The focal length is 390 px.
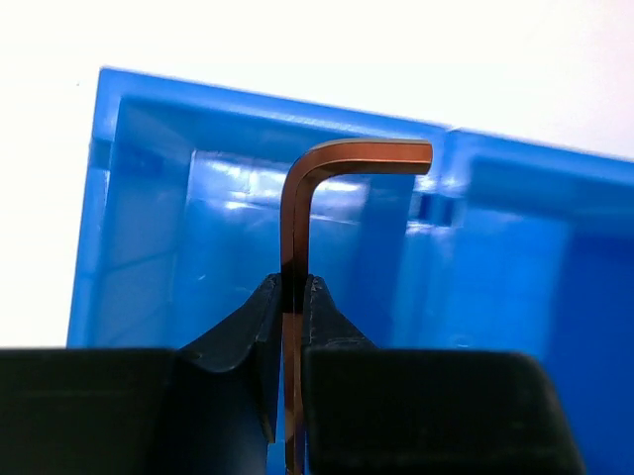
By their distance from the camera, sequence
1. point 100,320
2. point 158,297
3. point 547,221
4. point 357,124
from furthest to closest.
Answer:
point 547,221 > point 158,297 > point 100,320 > point 357,124

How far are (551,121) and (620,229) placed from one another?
0.08 meters

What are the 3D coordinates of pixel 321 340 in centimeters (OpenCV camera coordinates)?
(0.3, 2.2, 8.4)

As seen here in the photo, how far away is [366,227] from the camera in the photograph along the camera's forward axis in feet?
0.87

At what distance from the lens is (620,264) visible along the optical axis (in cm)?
23.8

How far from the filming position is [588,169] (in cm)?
16.1

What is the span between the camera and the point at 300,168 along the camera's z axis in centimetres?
12.6

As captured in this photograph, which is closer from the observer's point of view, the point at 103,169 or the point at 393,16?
the point at 103,169

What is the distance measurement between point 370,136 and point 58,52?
23.2 centimetres

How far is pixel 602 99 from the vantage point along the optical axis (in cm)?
26.5

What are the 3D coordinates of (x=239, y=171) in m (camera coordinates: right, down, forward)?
(-0.047, -0.047, 0.261)

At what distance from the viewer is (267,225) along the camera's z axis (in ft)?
0.87

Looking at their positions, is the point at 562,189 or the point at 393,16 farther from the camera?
the point at 393,16

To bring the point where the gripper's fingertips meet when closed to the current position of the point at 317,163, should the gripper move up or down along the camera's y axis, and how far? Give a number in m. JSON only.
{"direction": "up", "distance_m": 0.041}

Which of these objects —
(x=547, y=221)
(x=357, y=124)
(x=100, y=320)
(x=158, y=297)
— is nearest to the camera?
(x=357, y=124)

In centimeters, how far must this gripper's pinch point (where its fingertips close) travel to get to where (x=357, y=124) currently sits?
7.0

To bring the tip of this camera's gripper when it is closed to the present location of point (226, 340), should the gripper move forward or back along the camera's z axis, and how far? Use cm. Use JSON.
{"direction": "back", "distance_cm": 6.5}

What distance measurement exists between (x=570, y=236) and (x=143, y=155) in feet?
0.91

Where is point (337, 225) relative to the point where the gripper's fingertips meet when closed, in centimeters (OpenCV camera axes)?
(2.4, -2.8, 11.6)

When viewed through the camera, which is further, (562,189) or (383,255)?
(383,255)

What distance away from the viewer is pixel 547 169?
163 mm

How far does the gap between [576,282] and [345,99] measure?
0.20 meters

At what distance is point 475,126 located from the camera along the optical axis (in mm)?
265

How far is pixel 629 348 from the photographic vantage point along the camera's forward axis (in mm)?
222

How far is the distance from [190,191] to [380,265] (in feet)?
0.45

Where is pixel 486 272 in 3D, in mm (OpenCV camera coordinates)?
(125, 22, 272)

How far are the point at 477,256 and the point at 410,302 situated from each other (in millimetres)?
125
